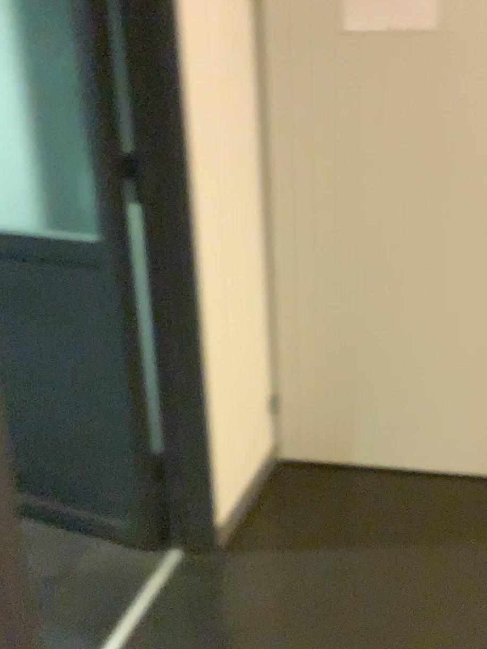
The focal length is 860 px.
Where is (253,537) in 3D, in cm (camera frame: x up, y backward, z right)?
(-72, -289, 3)

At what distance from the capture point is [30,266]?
105 inches

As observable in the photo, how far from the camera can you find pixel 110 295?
8.39 feet

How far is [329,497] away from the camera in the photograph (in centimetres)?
311

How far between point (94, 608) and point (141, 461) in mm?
457

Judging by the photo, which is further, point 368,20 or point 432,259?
point 432,259

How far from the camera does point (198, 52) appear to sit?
2.75m

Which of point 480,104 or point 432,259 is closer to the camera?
point 480,104

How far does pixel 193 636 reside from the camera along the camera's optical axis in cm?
241

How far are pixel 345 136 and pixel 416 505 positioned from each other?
1.31m

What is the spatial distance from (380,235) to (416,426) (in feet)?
2.42

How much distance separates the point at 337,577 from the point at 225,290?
1.03 meters

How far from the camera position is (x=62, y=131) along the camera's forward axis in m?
2.45

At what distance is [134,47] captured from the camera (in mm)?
2337

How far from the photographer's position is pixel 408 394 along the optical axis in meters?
3.17

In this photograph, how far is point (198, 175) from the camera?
278cm

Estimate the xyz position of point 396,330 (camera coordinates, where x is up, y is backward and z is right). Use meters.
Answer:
(-0.02, -3.11, 0.56)

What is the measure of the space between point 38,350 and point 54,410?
201 millimetres

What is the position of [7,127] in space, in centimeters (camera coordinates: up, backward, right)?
(64, -288, -77)

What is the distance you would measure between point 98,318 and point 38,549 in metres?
0.85
